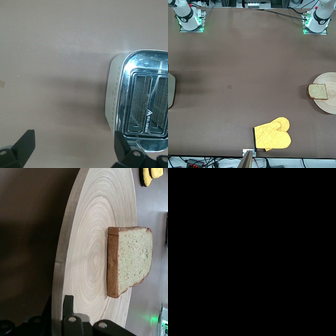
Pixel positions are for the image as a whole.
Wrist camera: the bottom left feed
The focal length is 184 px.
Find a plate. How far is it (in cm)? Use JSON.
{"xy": [93, 216], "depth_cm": 24.4}
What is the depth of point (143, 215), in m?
0.586
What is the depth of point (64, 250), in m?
0.124
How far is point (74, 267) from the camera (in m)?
0.210
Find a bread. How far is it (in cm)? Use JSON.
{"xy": [131, 258], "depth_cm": 31.5}
